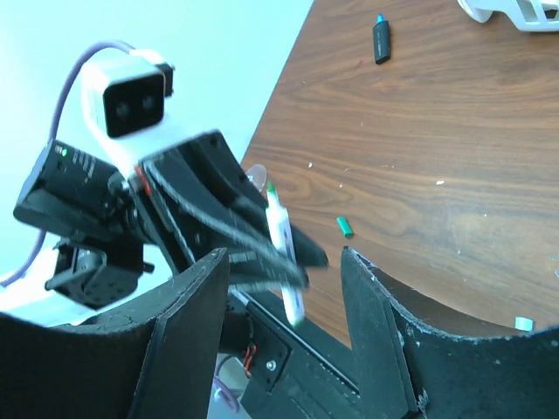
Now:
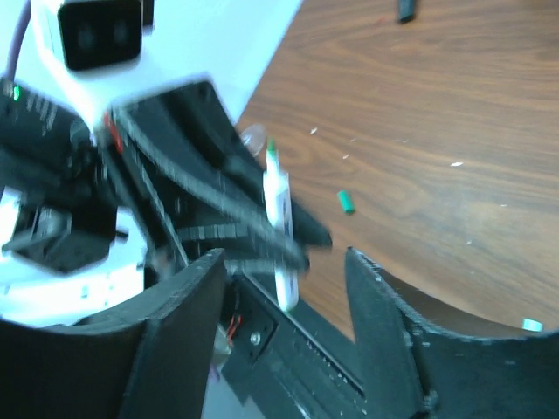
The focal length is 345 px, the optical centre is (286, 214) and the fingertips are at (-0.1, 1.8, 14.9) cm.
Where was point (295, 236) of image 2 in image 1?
[297, 259]
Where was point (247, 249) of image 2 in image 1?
[257, 271]
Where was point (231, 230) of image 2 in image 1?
[242, 255]
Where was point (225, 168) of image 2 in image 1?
[236, 203]
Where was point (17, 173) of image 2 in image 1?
[64, 217]
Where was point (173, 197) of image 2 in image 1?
[193, 231]
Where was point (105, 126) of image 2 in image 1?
[137, 174]
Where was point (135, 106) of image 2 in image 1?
[161, 157]
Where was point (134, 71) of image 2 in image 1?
[159, 129]
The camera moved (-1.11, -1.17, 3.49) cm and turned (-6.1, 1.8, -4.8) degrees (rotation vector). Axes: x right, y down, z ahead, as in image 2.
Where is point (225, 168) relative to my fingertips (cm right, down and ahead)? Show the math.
Same point in image 1: (236, 203)
Lens distortion: small
Without the rotation = (236, 203) rotated by (6.1, -1.8, 4.8) degrees = (227, 161)
Disparity in y = 161 - 168 = -7 px, too small to triangulate
Estimated depth: about 19.3 cm
Right of the camera = (x - centre x) * depth / focal length = (225 - 286) * 19.3 / 345 = -3.4 cm
Down from the camera = (y - centre y) * depth / focal length = (168 - 214) * 19.3 / 345 = -2.6 cm
From the fingertips = (right, down, depth) - fingertips = (-3.4, -2.6, 19.3) - (-0.1, 1.8, 14.9) = (-3.3, -4.4, 4.4) cm
Between the fingers? no
